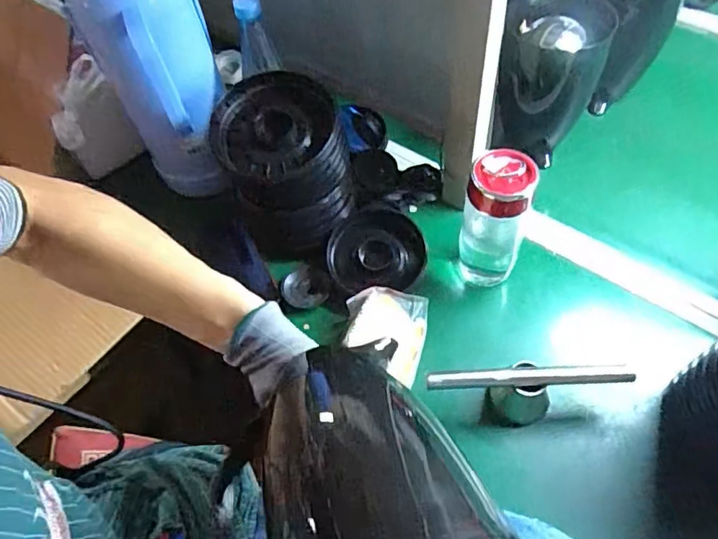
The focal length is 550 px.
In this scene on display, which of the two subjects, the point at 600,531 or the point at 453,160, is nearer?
the point at 600,531

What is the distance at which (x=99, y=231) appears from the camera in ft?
1.310

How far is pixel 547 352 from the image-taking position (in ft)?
2.106

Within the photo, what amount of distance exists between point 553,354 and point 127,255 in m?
0.477

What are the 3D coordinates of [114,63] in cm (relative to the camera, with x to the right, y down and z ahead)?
(-28.2, -23.7, 62.9)

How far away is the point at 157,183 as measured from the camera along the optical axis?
0.786 meters

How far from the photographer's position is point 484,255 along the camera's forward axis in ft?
2.091

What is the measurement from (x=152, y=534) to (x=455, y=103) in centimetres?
60.4

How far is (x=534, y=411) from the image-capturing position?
22.69 inches

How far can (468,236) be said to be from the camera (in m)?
0.621

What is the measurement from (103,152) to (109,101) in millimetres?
97

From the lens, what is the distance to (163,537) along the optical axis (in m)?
0.428

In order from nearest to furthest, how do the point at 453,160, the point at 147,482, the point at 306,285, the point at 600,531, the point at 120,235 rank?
the point at 120,235 < the point at 147,482 < the point at 600,531 < the point at 306,285 < the point at 453,160

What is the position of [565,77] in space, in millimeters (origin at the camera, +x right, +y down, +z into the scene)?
(267, -249, 708)

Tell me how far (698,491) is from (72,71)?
829 millimetres

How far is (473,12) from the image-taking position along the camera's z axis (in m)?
0.620

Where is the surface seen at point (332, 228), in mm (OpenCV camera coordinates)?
(-33, -52, 692)

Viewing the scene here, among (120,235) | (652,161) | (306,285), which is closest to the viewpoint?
(120,235)

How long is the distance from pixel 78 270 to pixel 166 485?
0.662 ft

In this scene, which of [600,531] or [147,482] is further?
[600,531]

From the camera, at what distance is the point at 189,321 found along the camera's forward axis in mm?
420

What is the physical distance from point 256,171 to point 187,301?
231 millimetres

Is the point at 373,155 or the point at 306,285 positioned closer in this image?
the point at 306,285
